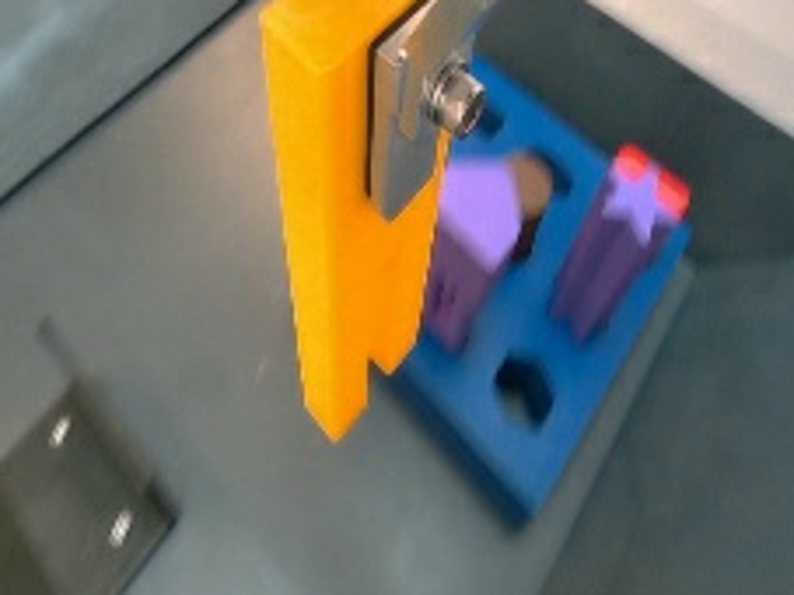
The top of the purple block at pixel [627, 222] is 150 mm above the table.
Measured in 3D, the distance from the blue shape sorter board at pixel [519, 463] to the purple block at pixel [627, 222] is 134 mm.
